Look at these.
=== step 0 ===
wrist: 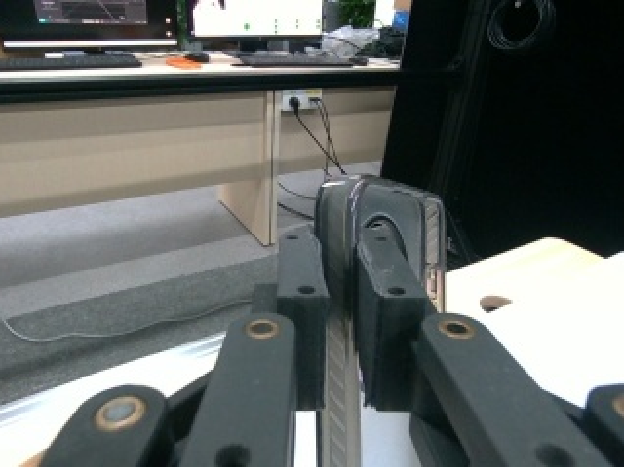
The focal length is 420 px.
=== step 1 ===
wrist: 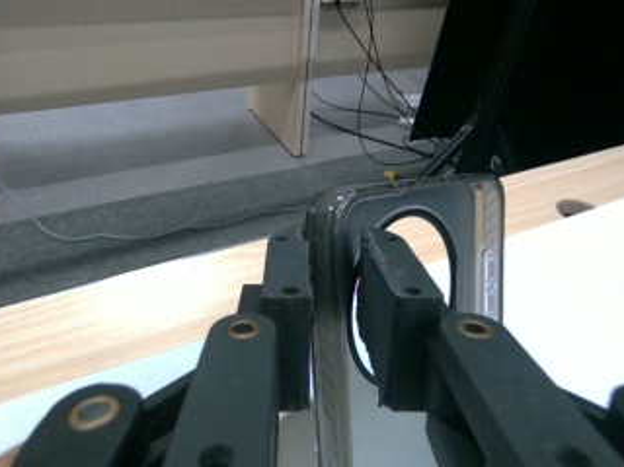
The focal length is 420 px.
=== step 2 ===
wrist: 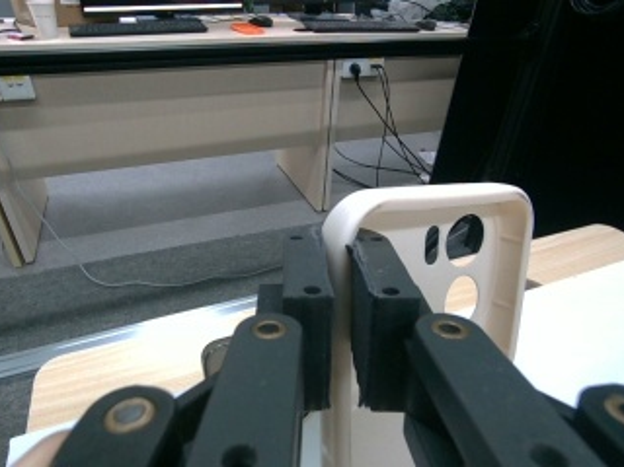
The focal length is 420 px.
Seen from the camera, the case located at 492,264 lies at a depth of 17 centimeters.
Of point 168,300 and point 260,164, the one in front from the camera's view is point 168,300.
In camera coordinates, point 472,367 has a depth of 6 centimeters.
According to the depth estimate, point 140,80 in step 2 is 135 centimeters from the camera.
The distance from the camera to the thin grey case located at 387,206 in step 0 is 13 centimeters.
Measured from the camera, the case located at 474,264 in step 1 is 14 centimeters away.
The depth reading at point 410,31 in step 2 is 156 centimeters.
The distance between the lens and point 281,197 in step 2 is 203 centimeters.
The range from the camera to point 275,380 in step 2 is 6 centimeters.
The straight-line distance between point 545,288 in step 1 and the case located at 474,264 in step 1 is 22 centimeters.
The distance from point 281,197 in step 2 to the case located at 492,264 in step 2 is 188 centimeters.
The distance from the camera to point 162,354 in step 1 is 25 centimeters.
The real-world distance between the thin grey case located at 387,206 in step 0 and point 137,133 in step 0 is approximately 144 centimeters.
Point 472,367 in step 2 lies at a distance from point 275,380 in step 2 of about 3 centimeters.
